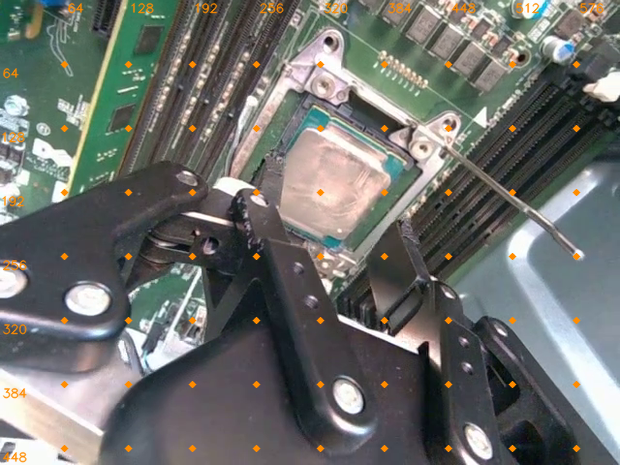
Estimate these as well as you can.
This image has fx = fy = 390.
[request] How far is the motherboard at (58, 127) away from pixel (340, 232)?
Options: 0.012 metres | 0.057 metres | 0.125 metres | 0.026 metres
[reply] 0.125 metres
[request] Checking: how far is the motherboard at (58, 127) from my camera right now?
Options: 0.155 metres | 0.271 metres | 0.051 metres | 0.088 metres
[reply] 0.155 metres
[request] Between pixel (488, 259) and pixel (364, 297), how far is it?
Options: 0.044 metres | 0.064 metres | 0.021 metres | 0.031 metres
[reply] 0.064 metres
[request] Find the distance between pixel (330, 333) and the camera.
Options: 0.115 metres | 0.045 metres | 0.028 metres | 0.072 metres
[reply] 0.072 metres
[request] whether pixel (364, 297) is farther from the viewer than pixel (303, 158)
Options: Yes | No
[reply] Yes
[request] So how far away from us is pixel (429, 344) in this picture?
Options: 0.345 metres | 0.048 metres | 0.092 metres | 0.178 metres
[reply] 0.092 metres
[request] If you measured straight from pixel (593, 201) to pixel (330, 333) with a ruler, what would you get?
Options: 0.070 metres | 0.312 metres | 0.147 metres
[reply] 0.147 metres
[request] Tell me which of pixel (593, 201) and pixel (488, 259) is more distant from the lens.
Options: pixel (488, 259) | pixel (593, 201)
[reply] pixel (488, 259)
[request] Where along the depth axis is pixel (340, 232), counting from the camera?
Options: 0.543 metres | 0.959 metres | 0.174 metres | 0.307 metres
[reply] 0.174 metres
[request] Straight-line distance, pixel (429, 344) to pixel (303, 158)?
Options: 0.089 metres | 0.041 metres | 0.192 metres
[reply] 0.089 metres
